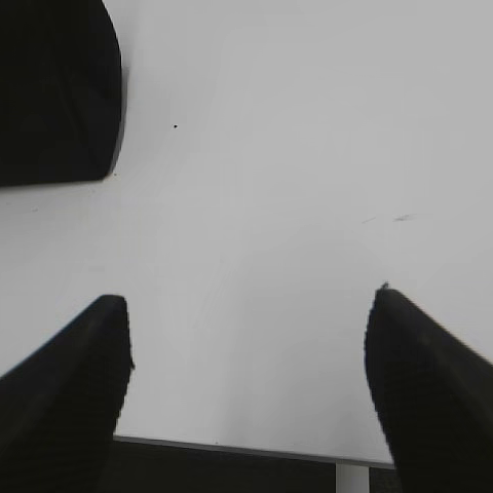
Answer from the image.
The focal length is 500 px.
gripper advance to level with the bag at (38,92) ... 0.276 metres
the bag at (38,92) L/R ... Left
